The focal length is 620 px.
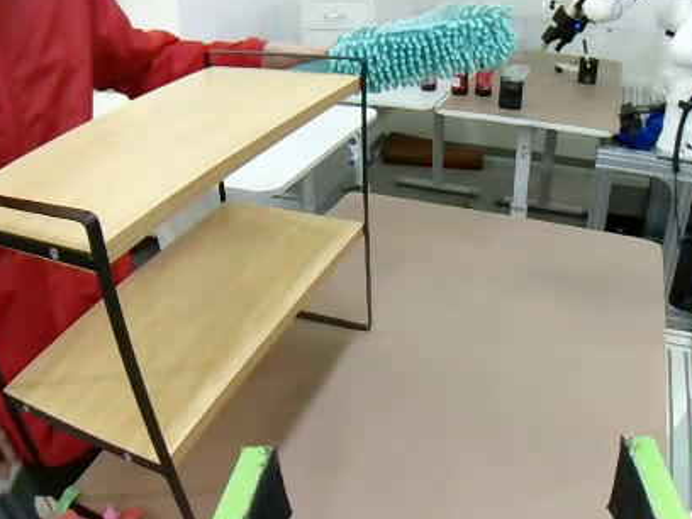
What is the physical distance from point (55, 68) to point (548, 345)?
0.70m

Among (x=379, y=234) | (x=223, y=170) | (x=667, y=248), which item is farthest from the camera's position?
(x=667, y=248)

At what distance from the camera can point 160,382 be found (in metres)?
0.51

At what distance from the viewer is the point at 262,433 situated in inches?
26.26

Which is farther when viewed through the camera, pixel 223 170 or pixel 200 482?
pixel 200 482

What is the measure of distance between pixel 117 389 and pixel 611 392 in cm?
55.0

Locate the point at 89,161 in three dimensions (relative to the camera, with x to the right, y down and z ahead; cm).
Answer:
(-20.6, -7.7, 46.0)

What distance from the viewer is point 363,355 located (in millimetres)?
778

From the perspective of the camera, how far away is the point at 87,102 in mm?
696

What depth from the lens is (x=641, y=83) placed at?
9.573ft

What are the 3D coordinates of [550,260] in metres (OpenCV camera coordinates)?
(0.327, 0.001, 0.952)

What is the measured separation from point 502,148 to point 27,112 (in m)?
3.40

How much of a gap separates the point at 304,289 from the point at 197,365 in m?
0.14

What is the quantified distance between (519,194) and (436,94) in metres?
0.46

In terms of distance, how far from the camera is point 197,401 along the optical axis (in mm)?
485

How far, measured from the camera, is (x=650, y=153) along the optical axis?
1.75 m

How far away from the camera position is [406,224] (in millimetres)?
1076

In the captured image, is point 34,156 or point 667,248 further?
point 667,248

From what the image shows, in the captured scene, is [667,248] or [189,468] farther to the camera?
[667,248]

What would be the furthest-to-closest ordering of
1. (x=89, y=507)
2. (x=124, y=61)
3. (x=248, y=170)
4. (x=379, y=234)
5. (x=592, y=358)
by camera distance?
(x=248, y=170) → (x=379, y=234) → (x=124, y=61) → (x=592, y=358) → (x=89, y=507)

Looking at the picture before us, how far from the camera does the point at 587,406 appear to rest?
0.67 metres

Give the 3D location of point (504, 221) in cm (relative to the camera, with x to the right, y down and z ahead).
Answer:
(28.2, -6.9, 107.5)

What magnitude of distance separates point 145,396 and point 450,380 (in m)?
0.43
